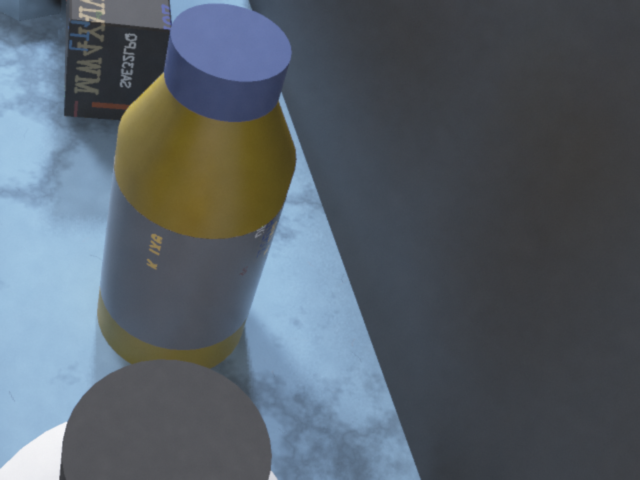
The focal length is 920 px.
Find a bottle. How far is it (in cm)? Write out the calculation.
Position in the image: (197, 190)
Endpoints: (112, 176), (286, 196)
Size in the image = sqrt((286 - 112)**2 + (196 - 176)**2) = 175 px
Physical size ~ 4.7 cm
Depth = focal length * physical size / size in the image = 920 * 4.7 / 175 = 24.7 cm
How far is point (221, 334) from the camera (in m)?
0.285
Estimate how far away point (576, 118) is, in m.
0.209
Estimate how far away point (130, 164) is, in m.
0.238
